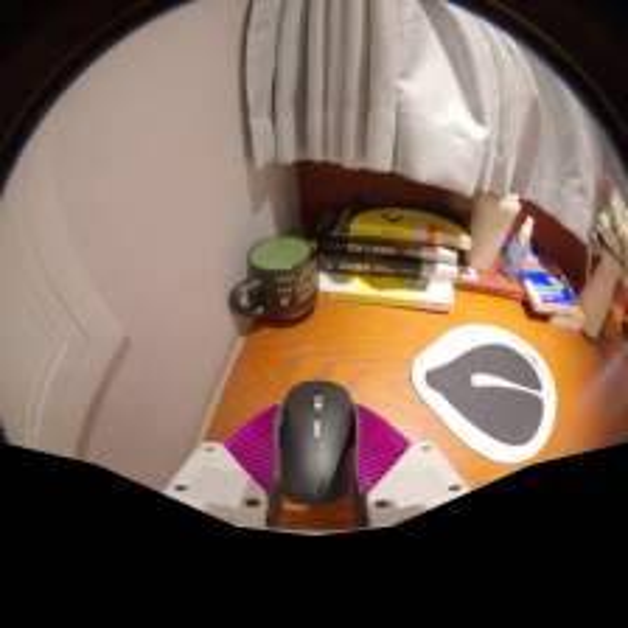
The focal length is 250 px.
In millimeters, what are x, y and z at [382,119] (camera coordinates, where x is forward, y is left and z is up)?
(182, -69, 197)

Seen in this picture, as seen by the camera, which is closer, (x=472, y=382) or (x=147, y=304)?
(x=147, y=304)

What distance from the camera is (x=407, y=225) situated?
1.162 ft

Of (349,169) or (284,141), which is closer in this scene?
(284,141)

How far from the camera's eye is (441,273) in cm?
34.1

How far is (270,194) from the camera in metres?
0.352

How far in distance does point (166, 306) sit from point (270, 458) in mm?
153

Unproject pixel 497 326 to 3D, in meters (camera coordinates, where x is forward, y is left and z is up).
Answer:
(0.318, -0.300, -0.022)

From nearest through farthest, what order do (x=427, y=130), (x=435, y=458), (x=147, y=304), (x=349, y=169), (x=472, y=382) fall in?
(x=435, y=458), (x=147, y=304), (x=427, y=130), (x=472, y=382), (x=349, y=169)

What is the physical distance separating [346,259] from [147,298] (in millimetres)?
282

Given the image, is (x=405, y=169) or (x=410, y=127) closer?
(x=410, y=127)

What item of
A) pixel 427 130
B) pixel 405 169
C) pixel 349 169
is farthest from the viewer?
pixel 349 169

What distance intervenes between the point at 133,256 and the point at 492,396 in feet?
1.314

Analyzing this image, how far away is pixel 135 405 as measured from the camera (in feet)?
0.465

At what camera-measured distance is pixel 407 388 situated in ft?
0.880

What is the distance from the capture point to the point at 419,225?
35.2 cm

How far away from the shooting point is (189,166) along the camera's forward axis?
166 millimetres

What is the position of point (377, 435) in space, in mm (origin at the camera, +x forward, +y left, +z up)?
(109, -31, -61)

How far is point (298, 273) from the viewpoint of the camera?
284mm

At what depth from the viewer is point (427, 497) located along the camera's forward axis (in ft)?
0.192

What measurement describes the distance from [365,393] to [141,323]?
23.9cm

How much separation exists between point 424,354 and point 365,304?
0.389ft

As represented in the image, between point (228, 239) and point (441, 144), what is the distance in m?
0.261
